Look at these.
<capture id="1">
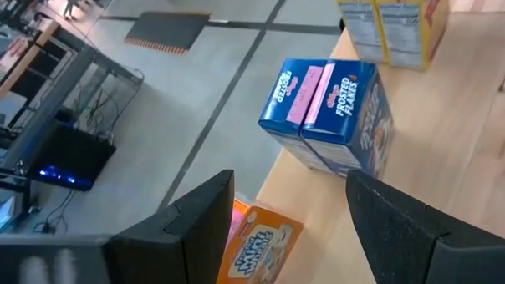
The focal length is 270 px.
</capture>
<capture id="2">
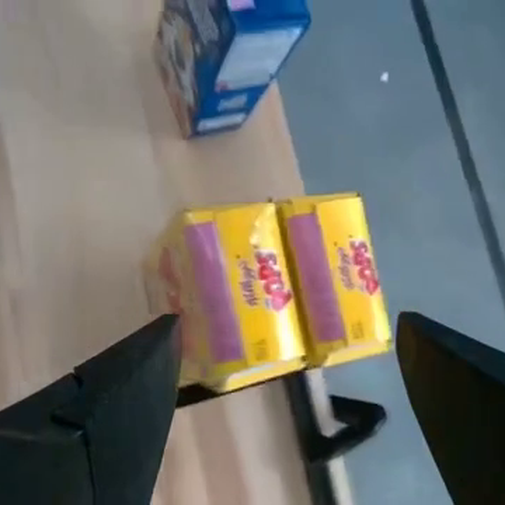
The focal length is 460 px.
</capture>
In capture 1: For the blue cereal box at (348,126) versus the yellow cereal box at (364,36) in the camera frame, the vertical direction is down.
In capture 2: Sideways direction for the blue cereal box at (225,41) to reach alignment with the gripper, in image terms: right.
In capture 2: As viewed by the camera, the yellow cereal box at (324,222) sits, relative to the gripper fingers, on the right.
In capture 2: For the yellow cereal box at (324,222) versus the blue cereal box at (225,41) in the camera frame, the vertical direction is down.
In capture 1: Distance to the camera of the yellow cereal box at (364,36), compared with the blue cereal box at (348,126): farther.
